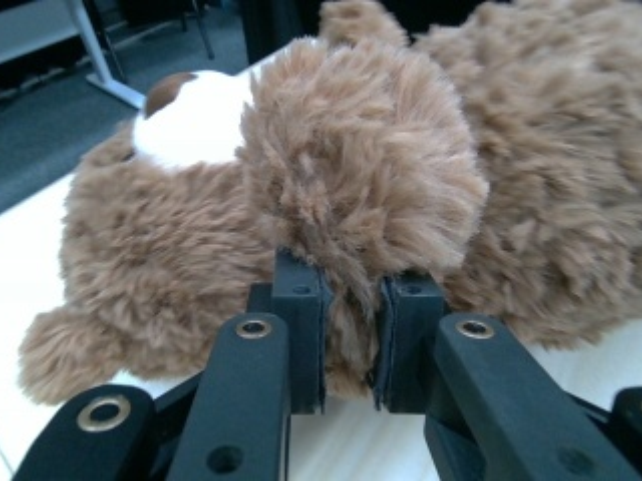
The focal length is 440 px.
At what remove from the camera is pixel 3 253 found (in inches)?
12.74

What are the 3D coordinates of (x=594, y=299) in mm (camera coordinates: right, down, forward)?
(87, 19, 142)

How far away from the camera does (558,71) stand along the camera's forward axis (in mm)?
136

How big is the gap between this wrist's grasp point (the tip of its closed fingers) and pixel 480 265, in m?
0.052

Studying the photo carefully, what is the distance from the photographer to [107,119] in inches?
69.38

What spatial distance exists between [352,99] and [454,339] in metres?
0.066

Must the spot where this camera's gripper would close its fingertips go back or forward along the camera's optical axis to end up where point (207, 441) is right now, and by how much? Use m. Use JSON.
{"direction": "back", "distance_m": 0.063}

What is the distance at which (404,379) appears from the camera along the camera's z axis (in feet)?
0.287

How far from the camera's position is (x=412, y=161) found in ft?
0.330

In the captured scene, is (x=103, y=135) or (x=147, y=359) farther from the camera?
(x=103, y=135)

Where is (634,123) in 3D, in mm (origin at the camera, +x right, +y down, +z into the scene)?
(87, -32, 124)

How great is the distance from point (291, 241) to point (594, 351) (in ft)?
0.739

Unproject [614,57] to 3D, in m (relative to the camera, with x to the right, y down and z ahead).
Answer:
(0.087, -0.055, 0.133)

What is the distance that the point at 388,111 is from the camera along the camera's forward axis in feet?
0.355

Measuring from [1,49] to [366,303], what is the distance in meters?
2.105

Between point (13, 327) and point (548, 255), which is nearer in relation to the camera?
point (548, 255)

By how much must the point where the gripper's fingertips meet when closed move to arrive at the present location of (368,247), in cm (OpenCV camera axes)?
(0.6, -0.6, -1.8)

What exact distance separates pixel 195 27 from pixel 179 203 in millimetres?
2688

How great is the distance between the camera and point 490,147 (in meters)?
0.130

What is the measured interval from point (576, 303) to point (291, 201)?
102 millimetres

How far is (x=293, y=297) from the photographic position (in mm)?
84

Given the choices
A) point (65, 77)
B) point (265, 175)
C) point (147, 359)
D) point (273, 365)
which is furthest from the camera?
point (65, 77)

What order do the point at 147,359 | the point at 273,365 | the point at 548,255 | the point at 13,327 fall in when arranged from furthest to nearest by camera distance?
the point at 13,327 → the point at 147,359 → the point at 548,255 → the point at 273,365

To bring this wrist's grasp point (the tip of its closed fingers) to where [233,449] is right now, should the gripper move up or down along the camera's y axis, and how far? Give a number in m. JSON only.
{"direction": "down", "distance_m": 0.017}

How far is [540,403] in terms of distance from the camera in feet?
0.194

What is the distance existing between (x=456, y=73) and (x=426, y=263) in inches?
3.15
